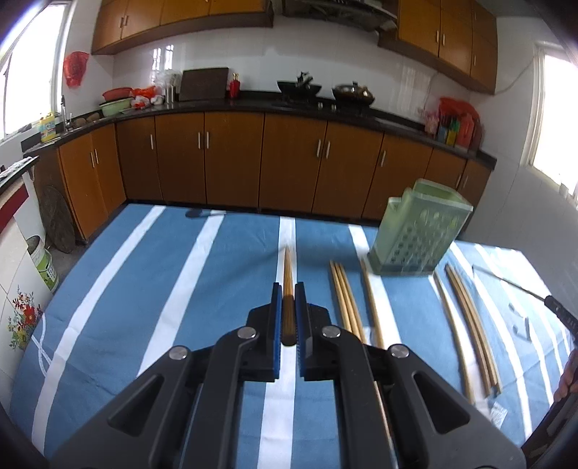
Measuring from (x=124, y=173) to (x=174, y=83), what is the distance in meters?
0.874

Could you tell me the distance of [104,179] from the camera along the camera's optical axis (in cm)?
113.4

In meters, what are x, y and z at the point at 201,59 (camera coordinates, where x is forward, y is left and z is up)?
(1.318, 0.732, 1.478)

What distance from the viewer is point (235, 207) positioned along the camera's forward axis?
157.5 centimetres

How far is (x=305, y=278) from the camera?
0.300m

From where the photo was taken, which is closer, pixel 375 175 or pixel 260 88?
pixel 375 175

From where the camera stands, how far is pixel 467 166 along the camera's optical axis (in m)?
1.256

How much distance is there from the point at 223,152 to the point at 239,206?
1.365 feet

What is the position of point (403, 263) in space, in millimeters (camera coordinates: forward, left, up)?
(309, -178, -43)

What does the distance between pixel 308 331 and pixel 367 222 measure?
1.686 meters

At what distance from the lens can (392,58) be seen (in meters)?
1.280

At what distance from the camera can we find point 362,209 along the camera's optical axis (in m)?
1.543

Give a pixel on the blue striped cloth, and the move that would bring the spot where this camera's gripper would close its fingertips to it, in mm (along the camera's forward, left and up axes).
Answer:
[217,289], offset (134, 90, -33)

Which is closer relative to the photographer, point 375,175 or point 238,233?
point 238,233

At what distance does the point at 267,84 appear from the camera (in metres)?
1.486

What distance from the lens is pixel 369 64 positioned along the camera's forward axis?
134.3 cm

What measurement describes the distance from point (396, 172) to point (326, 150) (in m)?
0.525

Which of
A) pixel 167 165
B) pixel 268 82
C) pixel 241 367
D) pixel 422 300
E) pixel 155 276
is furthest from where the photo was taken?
pixel 268 82
